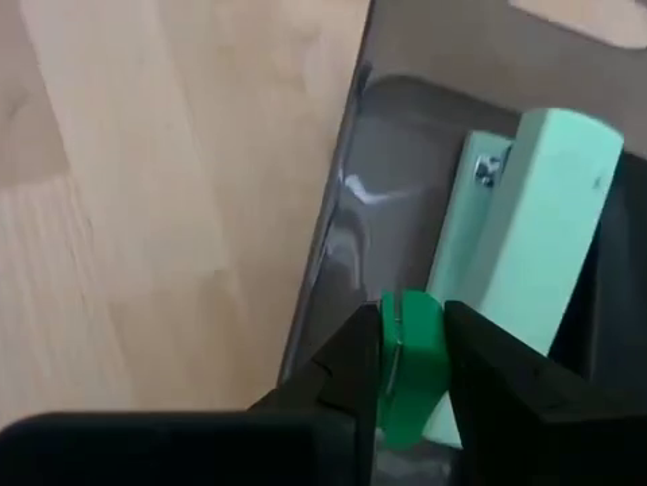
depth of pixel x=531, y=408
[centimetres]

5.6 centimetres.

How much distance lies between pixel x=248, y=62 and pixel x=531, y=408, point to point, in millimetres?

168 millimetres.

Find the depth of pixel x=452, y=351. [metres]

0.089 metres.

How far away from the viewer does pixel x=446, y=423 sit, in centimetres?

13.2 centimetres.

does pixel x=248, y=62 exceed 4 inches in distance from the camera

Yep.

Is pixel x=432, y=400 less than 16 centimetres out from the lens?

Yep.

